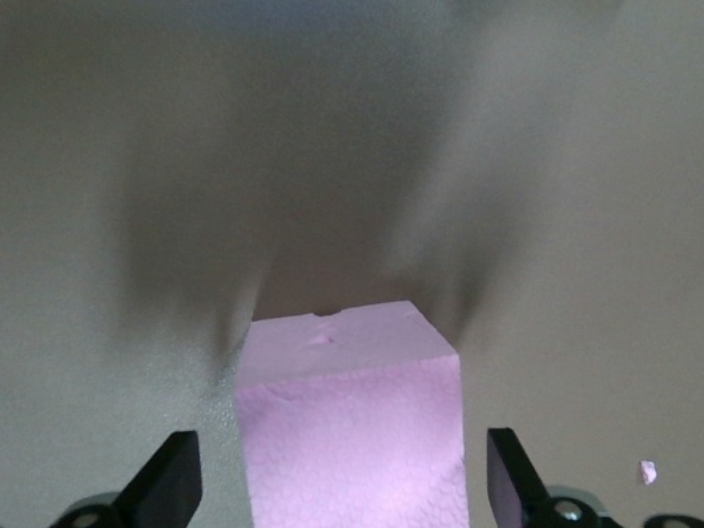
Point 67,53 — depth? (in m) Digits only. 0.167
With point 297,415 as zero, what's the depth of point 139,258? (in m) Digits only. 0.046
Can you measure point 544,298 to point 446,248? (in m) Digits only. 0.047
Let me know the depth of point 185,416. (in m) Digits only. 0.194
